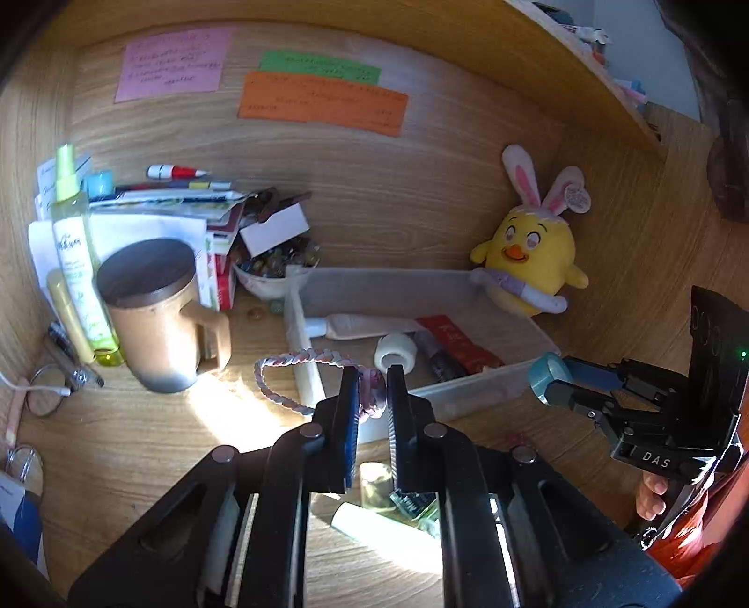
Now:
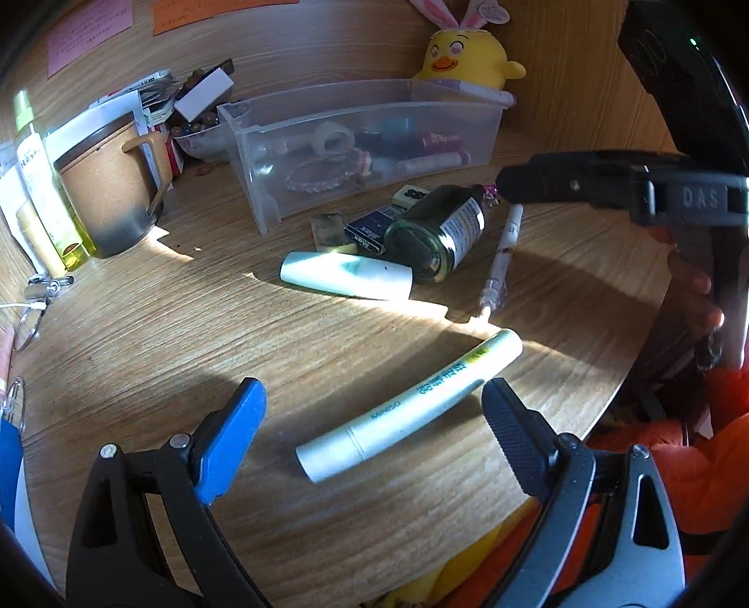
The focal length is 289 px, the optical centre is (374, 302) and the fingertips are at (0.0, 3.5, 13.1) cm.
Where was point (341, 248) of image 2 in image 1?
[383, 510]
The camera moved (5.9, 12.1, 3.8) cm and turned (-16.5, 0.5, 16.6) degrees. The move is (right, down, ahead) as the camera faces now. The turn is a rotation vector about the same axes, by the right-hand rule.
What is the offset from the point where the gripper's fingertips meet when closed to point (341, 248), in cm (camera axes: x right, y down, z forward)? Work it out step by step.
Match in image 1: (383, 510)
Lens distortion: too large to triangulate
Estimated depth ~ 16.5 cm
Right of the camera = (x - centre x) * depth / focal length = (341 - 374) * 16.5 / 289 = -1.9 cm
Down from the camera = (y - centre y) * depth / focal length = (248 - 302) * 16.5 / 289 = -3.1 cm
From the fingertips = (right, down, depth) - fingertips = (-1.9, -3.1, 16.5) - (0.0, 3.5, 13.1) = (-1.9, -6.6, 3.4) cm
Would the fingertips close on that exact spot? no
